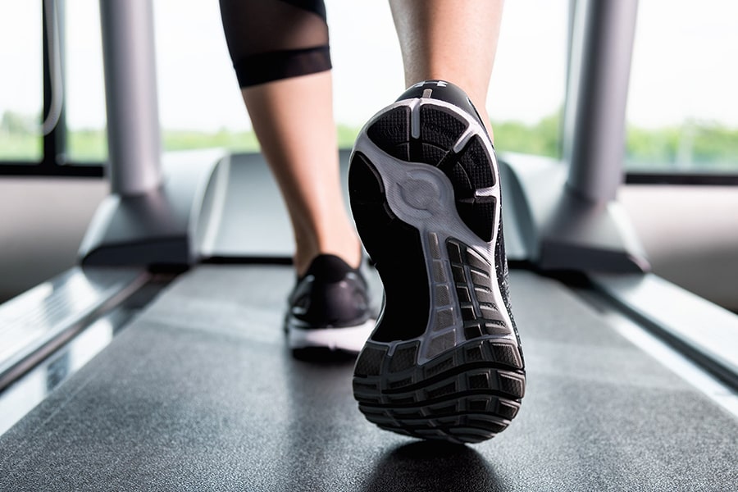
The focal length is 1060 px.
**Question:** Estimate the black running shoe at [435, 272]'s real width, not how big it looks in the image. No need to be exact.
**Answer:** Somewhere near 3 inches.

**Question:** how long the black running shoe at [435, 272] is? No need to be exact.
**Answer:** It's about 10 inches long.

